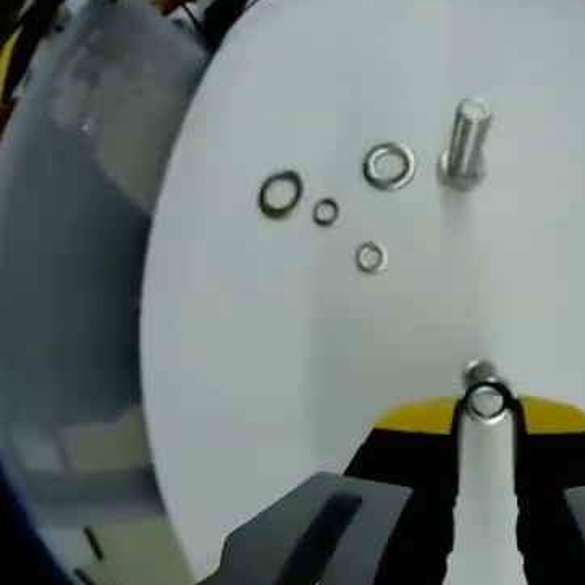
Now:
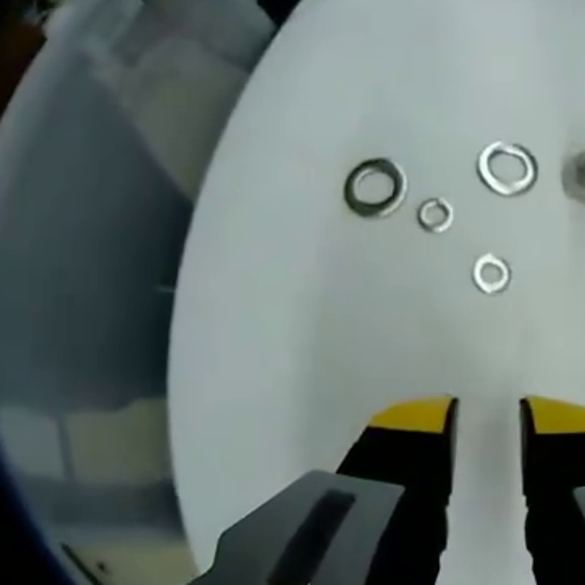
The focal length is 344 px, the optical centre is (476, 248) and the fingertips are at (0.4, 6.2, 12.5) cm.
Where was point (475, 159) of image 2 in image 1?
[362, 160]
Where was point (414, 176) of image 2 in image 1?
[312, 181]
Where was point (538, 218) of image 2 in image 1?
[414, 208]
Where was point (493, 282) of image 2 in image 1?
[373, 266]
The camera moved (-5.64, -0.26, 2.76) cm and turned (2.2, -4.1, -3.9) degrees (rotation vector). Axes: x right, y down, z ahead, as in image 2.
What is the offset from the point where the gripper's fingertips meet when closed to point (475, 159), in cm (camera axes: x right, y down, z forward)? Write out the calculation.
Match in image 1: (362, 160)
Lens distortion: too large to triangulate
Depth by eye ~ 19.6 cm
Right of the camera = (x - centre x) * depth / focal length = (475 - 476) * 19.6 / 344 = -0.1 cm
Down from the camera = (y - centre y) * depth / focal length = (159 - 248) * 19.6 / 344 = -5.1 cm
Offset = (right, down, depth) - fingertips = (-0.1, -5.1, 19.6) - (0.4, 6.2, 12.5) = (-0.5, -11.3, 7.1) cm
Between the fingers? no
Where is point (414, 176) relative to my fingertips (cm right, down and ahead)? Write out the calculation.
Match in image 1: (312, 181)
Lens distortion: too large to triangulate
Depth by eye ~ 18.8 cm
Right of the camera = (x - centre x) * depth / focal length = (414 - 476) * 18.8 / 344 = -3.4 cm
Down from the camera = (y - centre y) * depth / focal length = (176 - 248) * 18.8 / 344 = -3.9 cm
Offset = (right, down, depth) - fingertips = (-3.4, -3.9, 18.8) - (0.4, 6.2, 12.5) = (-3.8, -10.1, 6.3) cm
Between the fingers? no
